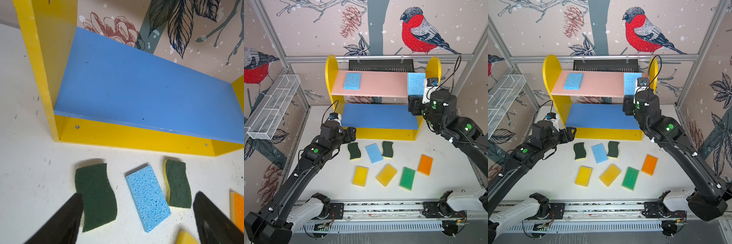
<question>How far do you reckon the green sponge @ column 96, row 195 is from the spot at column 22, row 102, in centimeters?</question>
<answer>26.7</answer>
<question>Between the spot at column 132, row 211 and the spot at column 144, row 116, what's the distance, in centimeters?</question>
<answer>21.4</answer>
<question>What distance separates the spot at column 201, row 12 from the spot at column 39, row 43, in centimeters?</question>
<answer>53.7</answer>
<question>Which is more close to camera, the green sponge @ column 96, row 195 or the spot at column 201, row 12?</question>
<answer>green sponge @ column 96, row 195</answer>
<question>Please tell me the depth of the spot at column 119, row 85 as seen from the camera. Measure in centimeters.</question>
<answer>28.1</answer>
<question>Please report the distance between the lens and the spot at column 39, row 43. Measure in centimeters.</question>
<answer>12.5</answer>
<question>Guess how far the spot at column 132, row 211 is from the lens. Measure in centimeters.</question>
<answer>32.9</answer>
